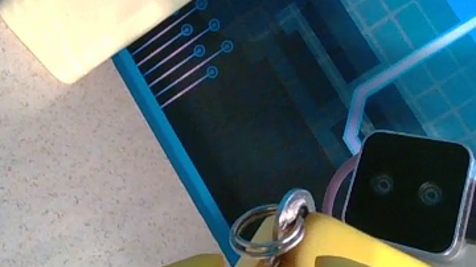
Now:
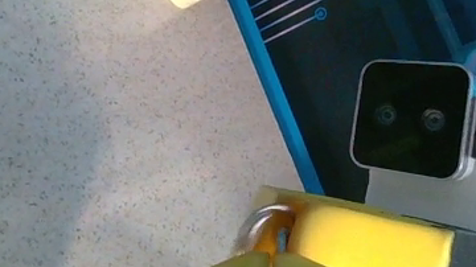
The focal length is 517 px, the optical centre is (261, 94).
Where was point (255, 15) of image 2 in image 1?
[149, 81]
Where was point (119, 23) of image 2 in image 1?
[0, 105]
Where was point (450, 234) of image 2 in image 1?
moved
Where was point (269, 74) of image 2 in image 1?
[169, 138]
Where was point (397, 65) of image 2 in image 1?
moved
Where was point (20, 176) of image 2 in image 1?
out of view
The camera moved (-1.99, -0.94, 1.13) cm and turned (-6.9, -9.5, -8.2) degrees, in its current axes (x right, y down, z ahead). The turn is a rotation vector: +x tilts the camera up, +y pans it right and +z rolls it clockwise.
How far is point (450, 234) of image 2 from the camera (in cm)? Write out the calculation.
In image 1: it moved, so can't triangulate
Depth by eye: about 11.0 cm
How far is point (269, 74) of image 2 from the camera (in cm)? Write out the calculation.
In image 1: (169, 138)
Lens distortion: small
Corrected for the turn = (169, 138) rotated by (6.9, 9.5, 8.2) degrees = (255, 68)
Parallax in x = 255 - 269 = -14 px
Pixels from centre = 255 - 261 = -6 px
Depth = (focal length * move right - pixels from centre * move ahead) / parallax = (517 * (-1.99) - (-6) * 1.13) / (-14) = (-1028.83 - (-6.78)) / (-14) = -1022.05 / (-14) = 73.0 cm
